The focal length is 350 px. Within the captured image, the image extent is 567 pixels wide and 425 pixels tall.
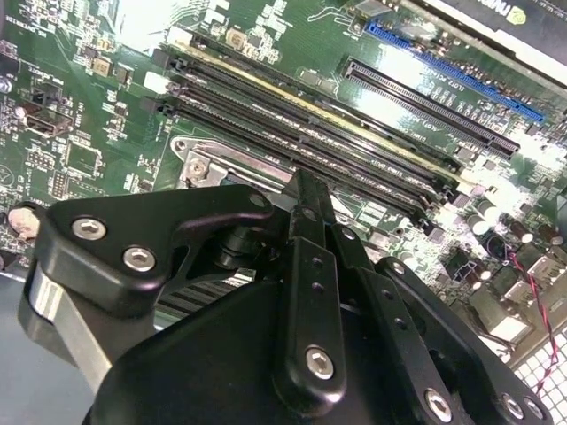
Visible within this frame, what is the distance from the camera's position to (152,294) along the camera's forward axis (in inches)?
2.68

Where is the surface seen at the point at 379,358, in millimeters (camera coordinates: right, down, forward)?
(22, 33, 78)

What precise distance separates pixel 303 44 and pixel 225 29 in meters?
0.035

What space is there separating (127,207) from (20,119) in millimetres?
144

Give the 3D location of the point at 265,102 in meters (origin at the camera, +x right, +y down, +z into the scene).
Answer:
(-0.008, -0.051, 0.165)

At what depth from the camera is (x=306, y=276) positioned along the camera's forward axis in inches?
3.32

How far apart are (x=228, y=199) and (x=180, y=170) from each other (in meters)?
0.092

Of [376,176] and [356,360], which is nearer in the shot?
[356,360]

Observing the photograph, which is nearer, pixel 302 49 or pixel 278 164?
pixel 302 49

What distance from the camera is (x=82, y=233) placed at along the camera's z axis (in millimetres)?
68

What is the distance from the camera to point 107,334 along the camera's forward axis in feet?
0.211

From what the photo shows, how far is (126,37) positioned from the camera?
15.7cm

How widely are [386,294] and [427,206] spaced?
0.315 ft

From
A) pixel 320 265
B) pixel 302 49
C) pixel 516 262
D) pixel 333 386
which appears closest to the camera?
pixel 333 386

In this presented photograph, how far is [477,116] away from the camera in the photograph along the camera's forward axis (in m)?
0.168

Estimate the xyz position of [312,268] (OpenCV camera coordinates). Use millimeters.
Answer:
(8, 15, 89)

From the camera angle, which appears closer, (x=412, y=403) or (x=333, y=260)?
(x=412, y=403)

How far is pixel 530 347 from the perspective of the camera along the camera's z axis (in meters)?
0.188

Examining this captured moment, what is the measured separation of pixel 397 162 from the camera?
0.177 meters

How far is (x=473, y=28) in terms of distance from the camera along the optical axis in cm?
8.9

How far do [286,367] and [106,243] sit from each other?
42 millimetres

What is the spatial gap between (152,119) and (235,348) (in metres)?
0.141

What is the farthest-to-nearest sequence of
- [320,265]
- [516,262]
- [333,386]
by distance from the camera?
[516,262]
[320,265]
[333,386]
